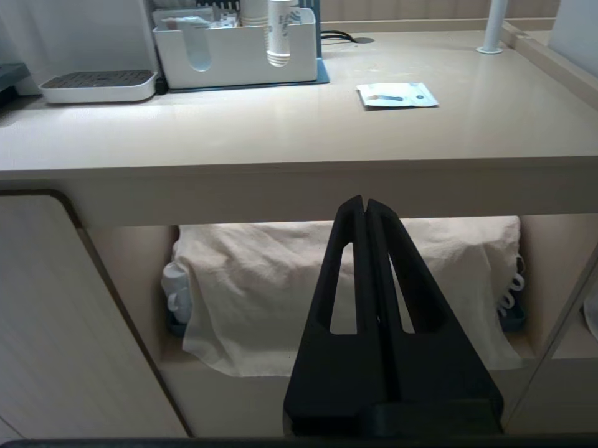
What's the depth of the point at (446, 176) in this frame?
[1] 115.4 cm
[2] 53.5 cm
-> 2
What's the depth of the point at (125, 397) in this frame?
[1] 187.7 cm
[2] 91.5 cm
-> 2
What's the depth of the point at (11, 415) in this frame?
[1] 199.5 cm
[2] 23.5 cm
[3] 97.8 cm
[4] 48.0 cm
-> 3
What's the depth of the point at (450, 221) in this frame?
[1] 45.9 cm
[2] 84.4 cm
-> 2
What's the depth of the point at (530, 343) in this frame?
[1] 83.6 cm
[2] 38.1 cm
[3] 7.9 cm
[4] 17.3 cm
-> 1
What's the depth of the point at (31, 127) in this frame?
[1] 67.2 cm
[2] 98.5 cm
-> 1
